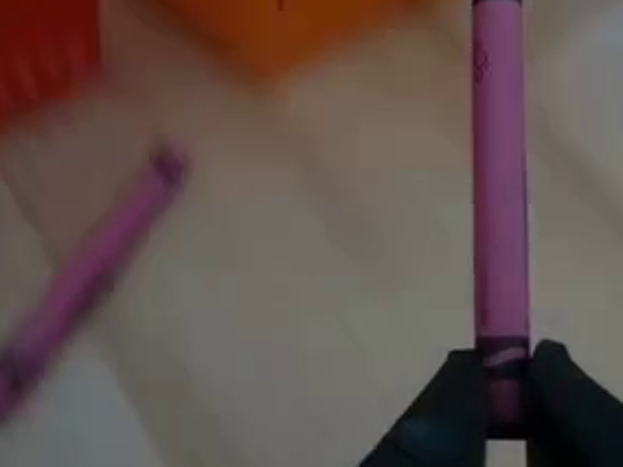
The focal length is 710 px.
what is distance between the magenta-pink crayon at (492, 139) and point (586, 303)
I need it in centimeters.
Estimated: 9.1 centimeters.
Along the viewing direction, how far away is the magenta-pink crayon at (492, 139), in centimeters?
10.3 centimeters.
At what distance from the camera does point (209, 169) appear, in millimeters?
201 millimeters or so.
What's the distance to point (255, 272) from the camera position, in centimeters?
It's roughly 18.3 centimeters from the lens.
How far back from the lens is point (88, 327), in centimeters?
The camera is 17.7 centimeters from point (88, 327).
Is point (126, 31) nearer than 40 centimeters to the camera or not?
yes
